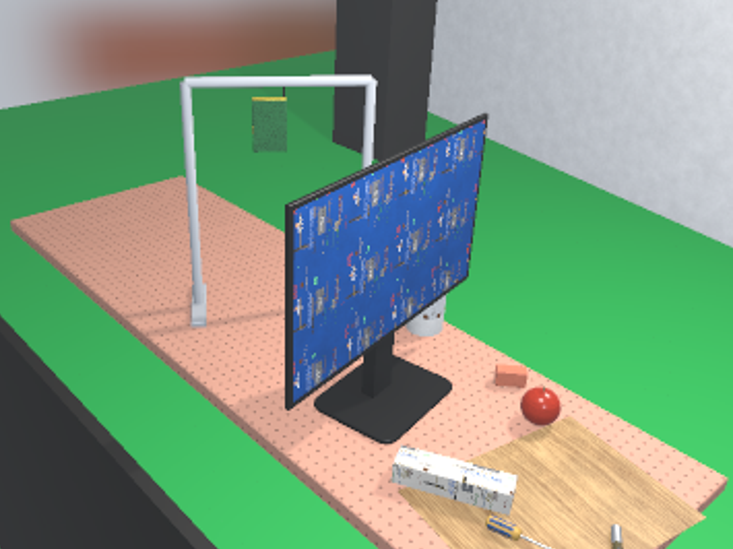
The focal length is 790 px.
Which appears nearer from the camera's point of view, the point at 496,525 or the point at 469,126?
the point at 496,525

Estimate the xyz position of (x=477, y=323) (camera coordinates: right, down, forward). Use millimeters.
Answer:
(409, 178, 2926)

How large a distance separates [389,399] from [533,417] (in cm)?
24.5

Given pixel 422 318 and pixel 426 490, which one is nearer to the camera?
pixel 426 490

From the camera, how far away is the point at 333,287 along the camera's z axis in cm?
114.3

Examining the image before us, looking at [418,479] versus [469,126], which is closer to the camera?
[418,479]

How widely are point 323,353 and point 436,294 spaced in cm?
33.5

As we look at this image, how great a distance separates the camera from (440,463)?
3.958ft

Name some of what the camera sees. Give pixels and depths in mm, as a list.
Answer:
- monitor (378, 279): 1246 mm
- sponge (269, 124): 1457 mm
- box (455, 479): 1177 mm

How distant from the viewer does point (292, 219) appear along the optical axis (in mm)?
1010

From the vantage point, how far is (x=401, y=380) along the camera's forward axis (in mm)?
1437

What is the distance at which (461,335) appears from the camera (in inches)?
62.95

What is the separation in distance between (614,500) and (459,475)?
241 mm

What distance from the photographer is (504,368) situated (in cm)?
145.1

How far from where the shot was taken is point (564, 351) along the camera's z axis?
2.788 metres

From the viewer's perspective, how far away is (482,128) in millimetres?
1377

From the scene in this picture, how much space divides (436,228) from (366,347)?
242 mm

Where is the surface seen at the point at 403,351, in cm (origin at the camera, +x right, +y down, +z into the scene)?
(7.2, 15.0, 153.6)
